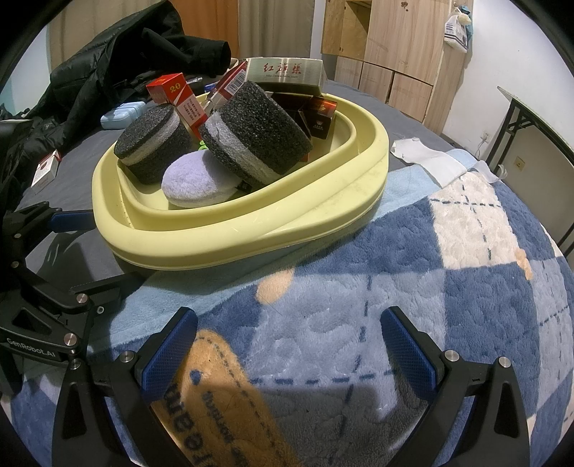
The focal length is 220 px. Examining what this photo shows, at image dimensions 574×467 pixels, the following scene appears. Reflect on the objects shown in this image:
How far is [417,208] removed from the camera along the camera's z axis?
0.14 metres

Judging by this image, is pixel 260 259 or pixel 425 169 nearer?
pixel 260 259

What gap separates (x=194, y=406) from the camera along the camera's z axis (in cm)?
7.5

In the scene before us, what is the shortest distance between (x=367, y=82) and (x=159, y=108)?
6.495 feet

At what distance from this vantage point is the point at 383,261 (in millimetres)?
120

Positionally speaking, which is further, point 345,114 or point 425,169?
point 345,114

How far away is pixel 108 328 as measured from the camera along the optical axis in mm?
94

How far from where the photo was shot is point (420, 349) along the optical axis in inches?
2.72

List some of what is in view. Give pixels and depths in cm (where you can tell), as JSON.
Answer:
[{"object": "basin", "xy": [251, 244], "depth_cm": 9.7}, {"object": "loose cigarette pack", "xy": [45, 171]}, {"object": "white cloth", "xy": [427, 158], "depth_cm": 18.4}, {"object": "plaid blanket", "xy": [431, 269], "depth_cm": 11.5}]

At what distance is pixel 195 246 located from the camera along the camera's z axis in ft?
0.30

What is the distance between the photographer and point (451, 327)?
0.305 ft

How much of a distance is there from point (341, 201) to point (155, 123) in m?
0.16

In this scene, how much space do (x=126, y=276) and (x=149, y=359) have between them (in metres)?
0.07

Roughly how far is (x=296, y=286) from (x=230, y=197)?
78 millimetres

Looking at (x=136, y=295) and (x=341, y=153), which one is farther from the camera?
(x=341, y=153)

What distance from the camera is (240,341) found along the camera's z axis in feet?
0.32

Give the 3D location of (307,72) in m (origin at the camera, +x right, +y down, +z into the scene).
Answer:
(0.015, -0.128, 0.128)

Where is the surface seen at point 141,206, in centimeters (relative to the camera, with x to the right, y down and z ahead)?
(-9.2, -2.4, 11.4)
